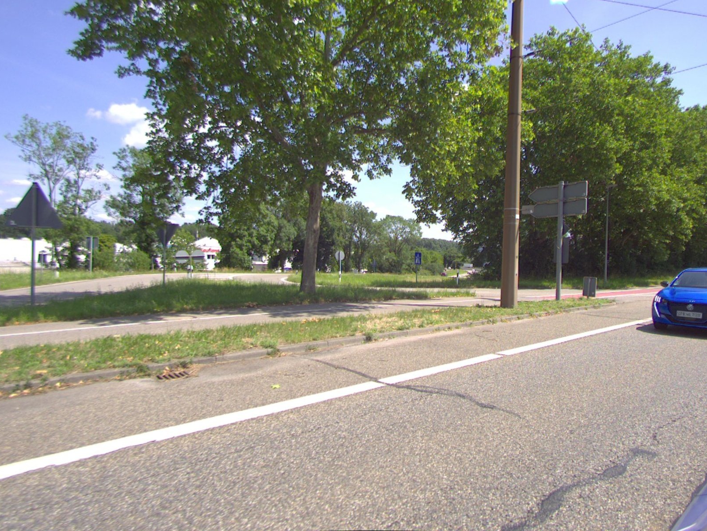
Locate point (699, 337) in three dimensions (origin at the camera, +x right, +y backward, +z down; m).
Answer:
(7.04, -8.62, 1.40)

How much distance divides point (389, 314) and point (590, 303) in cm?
832

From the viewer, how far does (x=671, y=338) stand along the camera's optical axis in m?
8.51

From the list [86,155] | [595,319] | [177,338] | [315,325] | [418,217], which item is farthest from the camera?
[86,155]

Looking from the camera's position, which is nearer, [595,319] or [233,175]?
[595,319]

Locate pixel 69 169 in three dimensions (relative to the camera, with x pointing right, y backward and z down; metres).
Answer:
(-29.91, -47.58, -9.70)

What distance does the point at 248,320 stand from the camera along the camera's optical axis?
9.61 metres

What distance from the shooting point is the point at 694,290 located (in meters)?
9.31

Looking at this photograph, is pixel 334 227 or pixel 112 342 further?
pixel 334 227

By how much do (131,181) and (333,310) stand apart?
811 cm

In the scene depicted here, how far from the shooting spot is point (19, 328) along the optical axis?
865cm

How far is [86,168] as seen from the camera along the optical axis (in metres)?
43.5

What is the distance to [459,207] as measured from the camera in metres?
32.6

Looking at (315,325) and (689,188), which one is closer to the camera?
(315,325)

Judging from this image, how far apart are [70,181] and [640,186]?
48235mm

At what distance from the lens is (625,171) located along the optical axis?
28.3 m

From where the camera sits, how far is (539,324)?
10529mm

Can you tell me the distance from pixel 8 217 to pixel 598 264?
40.8 meters

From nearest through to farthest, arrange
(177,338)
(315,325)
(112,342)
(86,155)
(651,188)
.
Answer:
(112,342), (177,338), (315,325), (651,188), (86,155)

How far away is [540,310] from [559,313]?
2.44 feet

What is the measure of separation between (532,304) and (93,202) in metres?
44.1

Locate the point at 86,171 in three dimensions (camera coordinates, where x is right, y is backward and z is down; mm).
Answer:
(-25847, -43694, -8775)

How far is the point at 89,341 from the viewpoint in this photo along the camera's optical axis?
7.01 meters
